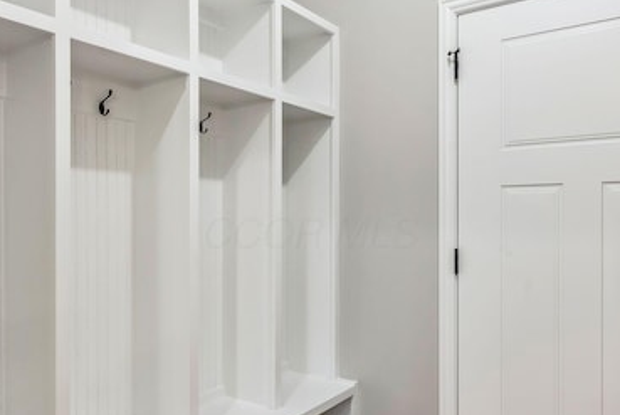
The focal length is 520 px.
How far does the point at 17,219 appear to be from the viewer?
142cm

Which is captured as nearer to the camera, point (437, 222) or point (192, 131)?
point (192, 131)

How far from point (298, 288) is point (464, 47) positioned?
1280 mm

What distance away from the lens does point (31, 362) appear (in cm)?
135

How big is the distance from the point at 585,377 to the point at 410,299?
0.70m

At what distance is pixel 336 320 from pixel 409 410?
50 cm

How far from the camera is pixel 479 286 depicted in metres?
2.04

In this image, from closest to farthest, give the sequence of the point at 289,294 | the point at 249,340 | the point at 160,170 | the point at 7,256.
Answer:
1. the point at 7,256
2. the point at 160,170
3. the point at 249,340
4. the point at 289,294

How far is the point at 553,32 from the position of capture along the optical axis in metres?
1.91

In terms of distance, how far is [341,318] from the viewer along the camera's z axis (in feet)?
7.88

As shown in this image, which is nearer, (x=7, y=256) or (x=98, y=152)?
(x=7, y=256)

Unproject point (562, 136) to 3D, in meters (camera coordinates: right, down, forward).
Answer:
(0.91, -0.25, 1.88)

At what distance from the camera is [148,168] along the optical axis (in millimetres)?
1775

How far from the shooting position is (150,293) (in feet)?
5.79

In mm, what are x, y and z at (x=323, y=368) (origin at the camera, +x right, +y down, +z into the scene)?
(63, 755, 2382)

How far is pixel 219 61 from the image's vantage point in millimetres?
2217

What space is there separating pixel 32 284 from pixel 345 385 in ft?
4.65

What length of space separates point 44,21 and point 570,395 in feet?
6.66

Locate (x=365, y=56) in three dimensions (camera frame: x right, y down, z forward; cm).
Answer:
(25, -67, 237)

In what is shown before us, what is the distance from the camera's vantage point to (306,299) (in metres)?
2.45

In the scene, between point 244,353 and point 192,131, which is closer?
point 192,131

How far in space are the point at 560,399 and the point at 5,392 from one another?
6.04ft

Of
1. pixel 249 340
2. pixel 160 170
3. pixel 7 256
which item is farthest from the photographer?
pixel 249 340
